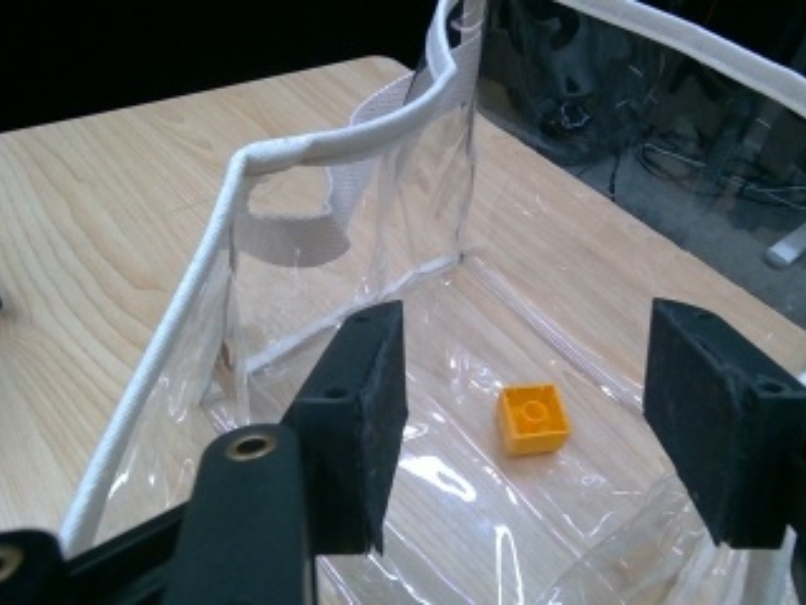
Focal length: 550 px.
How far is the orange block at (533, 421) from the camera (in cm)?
29.6
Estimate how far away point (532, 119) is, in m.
0.28
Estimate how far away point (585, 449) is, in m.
0.30
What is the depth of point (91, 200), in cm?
38.1
